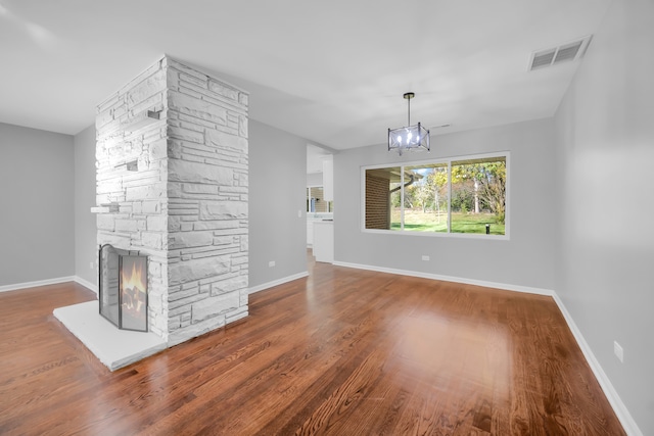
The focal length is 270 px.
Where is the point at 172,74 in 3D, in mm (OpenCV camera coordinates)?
(-1430, -1331, 2471)

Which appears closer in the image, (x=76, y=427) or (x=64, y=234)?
(x=76, y=427)

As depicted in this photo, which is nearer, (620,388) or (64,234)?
(620,388)

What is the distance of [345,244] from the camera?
19.7 ft

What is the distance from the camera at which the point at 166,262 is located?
241 centimetres

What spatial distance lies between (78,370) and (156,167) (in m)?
1.74

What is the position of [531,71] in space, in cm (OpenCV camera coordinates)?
(208, -148, 271)

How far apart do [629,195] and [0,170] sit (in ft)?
23.8

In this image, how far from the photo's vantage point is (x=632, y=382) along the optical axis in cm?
150

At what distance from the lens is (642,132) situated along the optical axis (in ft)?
4.81

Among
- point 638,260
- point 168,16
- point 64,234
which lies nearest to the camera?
point 638,260

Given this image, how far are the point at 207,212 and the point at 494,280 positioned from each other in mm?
4424

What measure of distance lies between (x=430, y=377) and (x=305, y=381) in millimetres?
939

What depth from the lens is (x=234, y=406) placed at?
169 centimetres

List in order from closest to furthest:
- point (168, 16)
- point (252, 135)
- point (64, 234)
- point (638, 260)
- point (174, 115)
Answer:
1. point (638, 260)
2. point (168, 16)
3. point (174, 115)
4. point (252, 135)
5. point (64, 234)

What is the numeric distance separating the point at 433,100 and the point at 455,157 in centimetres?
169

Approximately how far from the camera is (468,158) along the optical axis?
4629 mm

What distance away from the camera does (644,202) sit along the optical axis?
143cm

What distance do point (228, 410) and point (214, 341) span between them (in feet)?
3.28

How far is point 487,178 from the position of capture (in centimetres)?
456

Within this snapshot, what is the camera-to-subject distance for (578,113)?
2605mm

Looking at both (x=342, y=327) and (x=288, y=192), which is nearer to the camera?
(x=342, y=327)

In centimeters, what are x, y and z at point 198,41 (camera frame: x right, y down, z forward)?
(-107, -148, 223)
